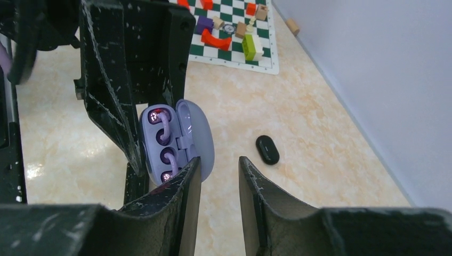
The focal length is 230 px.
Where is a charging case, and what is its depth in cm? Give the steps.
Location: (188, 144)
Opposite edges: (145, 147), (211, 137)
Size in the image = √((211 − 145)² + (147 − 137)²) = 67 px
Physical size ≈ 4.7 cm
Depth = focal length × physical size ÷ size in the image = 230 × 4.7 ÷ 67 = 16.1 cm
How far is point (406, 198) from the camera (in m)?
0.540
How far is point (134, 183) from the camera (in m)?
0.379
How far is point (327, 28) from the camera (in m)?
0.634
